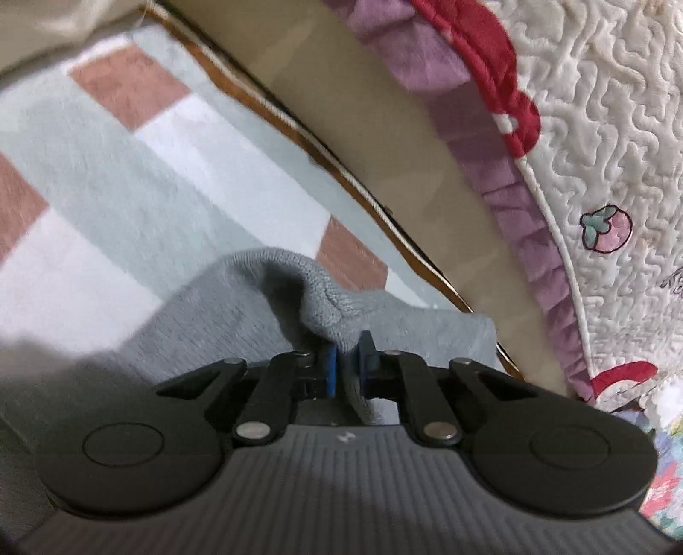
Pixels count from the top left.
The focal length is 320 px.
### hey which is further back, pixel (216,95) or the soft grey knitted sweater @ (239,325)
pixel (216,95)

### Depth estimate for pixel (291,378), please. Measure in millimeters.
86 millimeters

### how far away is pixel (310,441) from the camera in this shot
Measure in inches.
2.4 inches

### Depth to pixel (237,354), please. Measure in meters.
0.122 meters

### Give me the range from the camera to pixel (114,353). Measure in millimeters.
94 millimeters

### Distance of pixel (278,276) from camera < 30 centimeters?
yes

